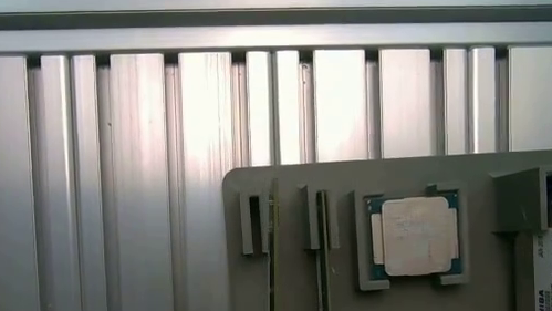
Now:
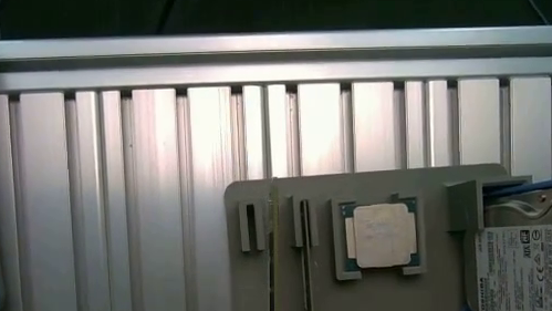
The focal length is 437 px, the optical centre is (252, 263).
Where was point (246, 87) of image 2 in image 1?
[250, 54]
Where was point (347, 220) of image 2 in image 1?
[374, 217]
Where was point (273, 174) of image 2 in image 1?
[282, 160]
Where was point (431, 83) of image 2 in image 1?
[476, 52]
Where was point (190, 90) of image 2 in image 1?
[182, 56]
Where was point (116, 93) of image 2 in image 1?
[91, 58]
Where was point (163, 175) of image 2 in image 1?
[147, 160]
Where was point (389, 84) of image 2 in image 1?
[425, 52]
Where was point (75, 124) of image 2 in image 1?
[40, 96]
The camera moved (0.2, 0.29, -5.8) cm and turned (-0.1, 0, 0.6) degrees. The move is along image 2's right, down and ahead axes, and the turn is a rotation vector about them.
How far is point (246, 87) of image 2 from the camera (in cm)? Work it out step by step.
Same point in image 1: (250, 54)
Lens distortion: small
With the camera's turn undone = (250, 54) rotated by (0.1, 0, -0.6) degrees = (248, 53)
Disparity in y = 53 - 87 = -34 px
Pixels from centre = 53 - 263 = -210 px
Depth = (focal length * move down - pixels from centre * move ahead) / disparity = (437 * 0.29 - (-210) * (-5.8)) / (-34) = (126.73 - 1218) / (-34) = -1091.27 / (-34) = 32.1 cm
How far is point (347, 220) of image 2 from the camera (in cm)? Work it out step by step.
Same point in image 1: (374, 217)
Lens distortion: small
With the camera's turn undone = (374, 217) rotated by (0.1, 0, -0.6) degrees = (374, 215)
Disparity in x = 374 - 347 = 27 px
Pixels from centre = 374 - 252 = 122 px
Depth = (focal length * move right - pixels from centre * move ahead) / disparity = (437 * 0.2 - 122 * (-5.8)) / 27 = (87.4 - (-707.6)) / 27 = 795 / 27 = 29.4 cm
